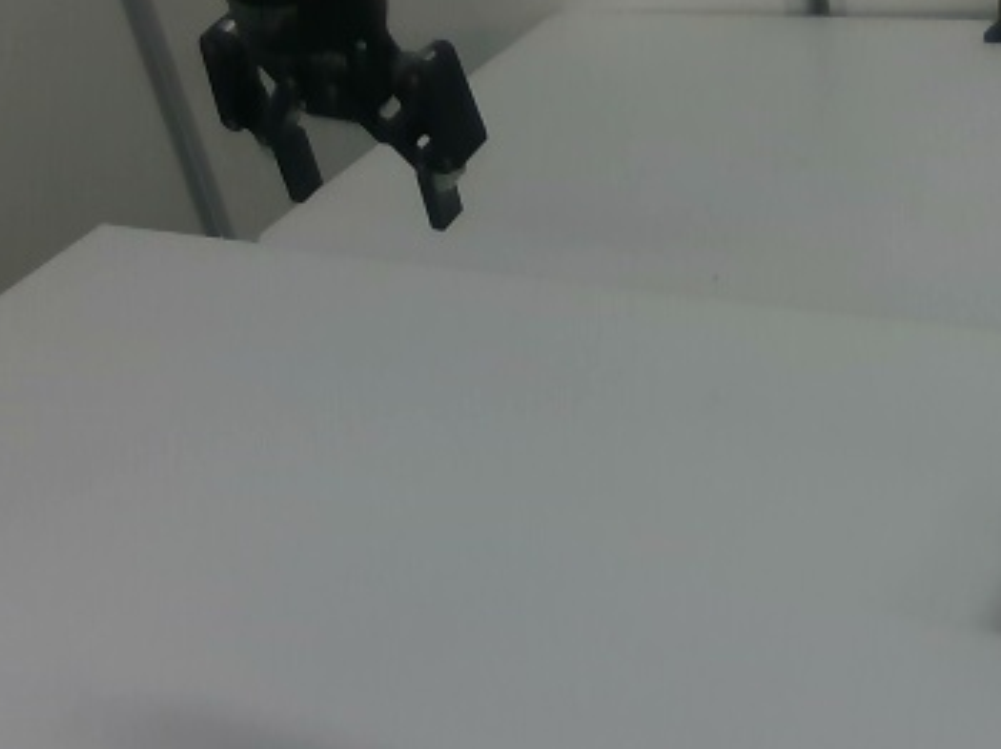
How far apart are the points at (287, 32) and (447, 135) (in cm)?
9.0
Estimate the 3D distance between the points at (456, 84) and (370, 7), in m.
0.055
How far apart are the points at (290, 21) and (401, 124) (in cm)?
8.0
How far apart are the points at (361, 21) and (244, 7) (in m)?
0.055
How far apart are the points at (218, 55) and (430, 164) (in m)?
0.126
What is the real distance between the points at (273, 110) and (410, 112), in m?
0.075
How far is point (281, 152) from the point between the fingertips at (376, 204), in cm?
5.6
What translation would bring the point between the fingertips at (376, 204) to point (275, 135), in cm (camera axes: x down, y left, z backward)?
-3.4, 4.9, 2.1
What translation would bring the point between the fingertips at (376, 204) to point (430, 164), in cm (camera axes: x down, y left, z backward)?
-1.4, -3.7, 6.0
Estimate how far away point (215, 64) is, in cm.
89.6
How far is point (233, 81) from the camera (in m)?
0.901
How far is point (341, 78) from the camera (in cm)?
85.8
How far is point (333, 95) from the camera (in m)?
0.861
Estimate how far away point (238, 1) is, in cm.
82.1
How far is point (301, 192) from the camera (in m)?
0.945
